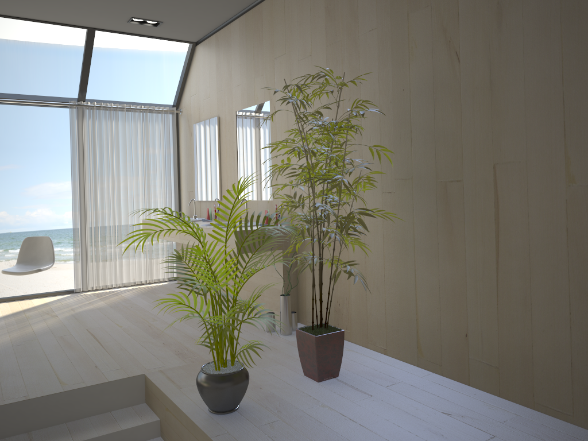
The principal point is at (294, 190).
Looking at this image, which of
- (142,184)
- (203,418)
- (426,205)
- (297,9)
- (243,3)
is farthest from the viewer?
(142,184)

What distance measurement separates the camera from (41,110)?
48.0 ft

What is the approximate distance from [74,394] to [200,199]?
3042 millimetres

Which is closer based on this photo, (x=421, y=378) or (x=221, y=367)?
(x=221, y=367)

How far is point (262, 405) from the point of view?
2.52 m

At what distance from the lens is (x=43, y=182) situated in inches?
576

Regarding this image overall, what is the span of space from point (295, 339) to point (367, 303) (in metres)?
0.62

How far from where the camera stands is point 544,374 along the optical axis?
92.3 inches

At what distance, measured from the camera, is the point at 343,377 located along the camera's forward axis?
287 centimetres

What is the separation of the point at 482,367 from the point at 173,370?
69.4 inches

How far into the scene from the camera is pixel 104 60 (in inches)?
603

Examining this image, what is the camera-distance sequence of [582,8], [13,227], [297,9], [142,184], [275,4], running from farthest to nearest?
[13,227] > [142,184] > [275,4] > [297,9] > [582,8]

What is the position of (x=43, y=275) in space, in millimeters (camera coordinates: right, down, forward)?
(-7181, 2467, 14596)

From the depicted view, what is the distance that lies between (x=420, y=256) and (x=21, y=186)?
14.2 meters

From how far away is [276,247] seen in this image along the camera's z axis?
398 cm

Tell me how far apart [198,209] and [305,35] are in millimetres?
2610

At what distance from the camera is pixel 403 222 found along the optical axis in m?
3.08

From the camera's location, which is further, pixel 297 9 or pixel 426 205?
pixel 297 9

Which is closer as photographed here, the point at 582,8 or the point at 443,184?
the point at 582,8

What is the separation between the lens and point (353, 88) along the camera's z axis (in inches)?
135

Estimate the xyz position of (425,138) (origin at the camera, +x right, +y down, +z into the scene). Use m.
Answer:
(0.75, -0.30, 2.91)

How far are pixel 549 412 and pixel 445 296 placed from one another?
730mm

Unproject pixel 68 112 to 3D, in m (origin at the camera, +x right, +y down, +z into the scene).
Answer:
(-6.62, -2.27, 14.93)
